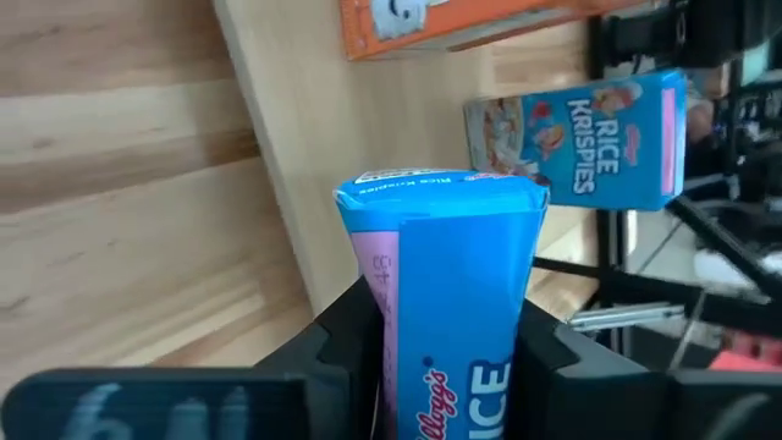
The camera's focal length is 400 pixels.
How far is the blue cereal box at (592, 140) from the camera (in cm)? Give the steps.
Physical span ≈ 12.7 cm
Edge pixels: (468, 140), (684, 140)
Apparent span = 684 − 468 = 216 px
Distance from the camera = focal length × physical span / apparent span = 400 × 12.7 / 216 = 23.5 cm
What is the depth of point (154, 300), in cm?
20.1
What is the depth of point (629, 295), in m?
0.60
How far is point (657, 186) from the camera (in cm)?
21.3
